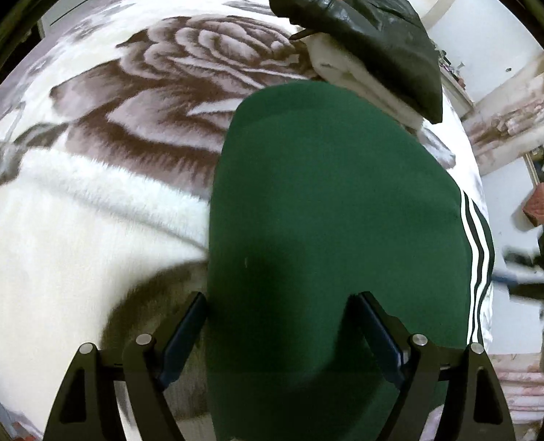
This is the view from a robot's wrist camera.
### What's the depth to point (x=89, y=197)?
12.9 centimetres

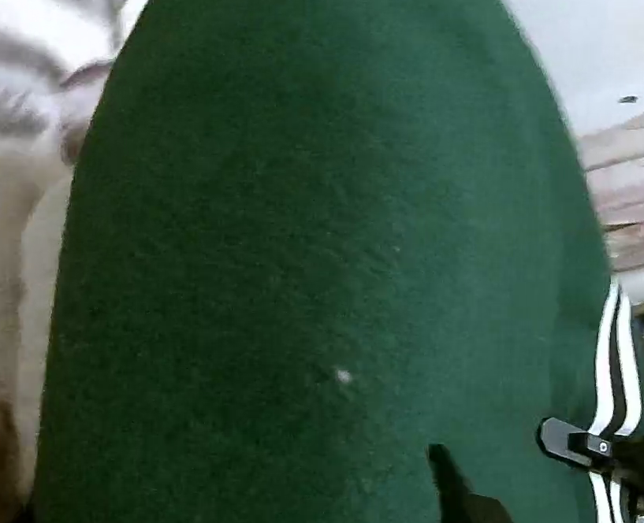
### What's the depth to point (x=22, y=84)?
15.1 centimetres

